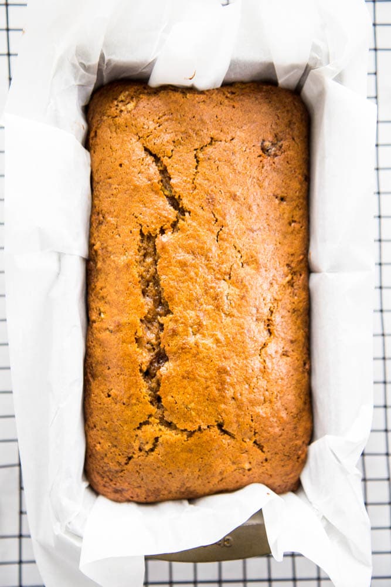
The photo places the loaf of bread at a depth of 39.2 cm.
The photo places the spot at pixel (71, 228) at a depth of 39.6 cm.
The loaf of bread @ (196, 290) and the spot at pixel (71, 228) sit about 7.4 cm from each other.
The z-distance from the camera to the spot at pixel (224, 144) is 39.8 cm.
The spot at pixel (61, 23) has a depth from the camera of 38.2 cm.
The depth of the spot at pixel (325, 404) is 40.3 cm.
